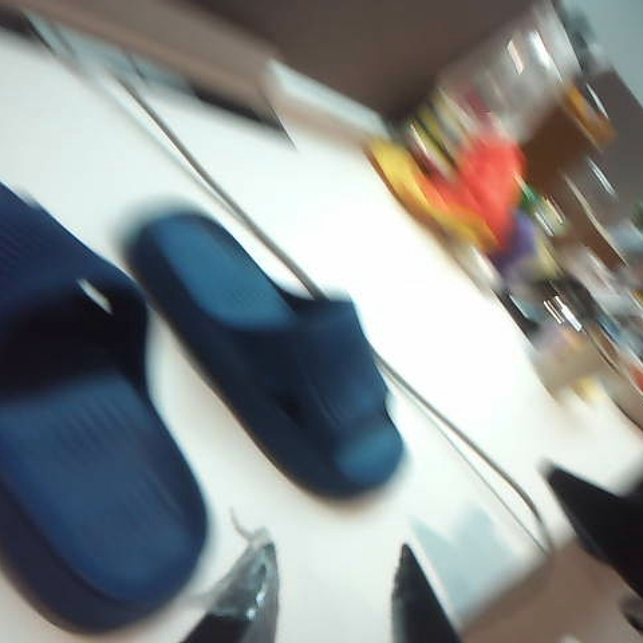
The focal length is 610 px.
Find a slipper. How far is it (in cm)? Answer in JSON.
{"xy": [286, 358], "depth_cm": 40.1}
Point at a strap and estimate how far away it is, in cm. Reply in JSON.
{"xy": [18, 261], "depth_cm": 28.1}
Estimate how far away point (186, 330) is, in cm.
41.7
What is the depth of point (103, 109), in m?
0.533
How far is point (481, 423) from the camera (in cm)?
66.0
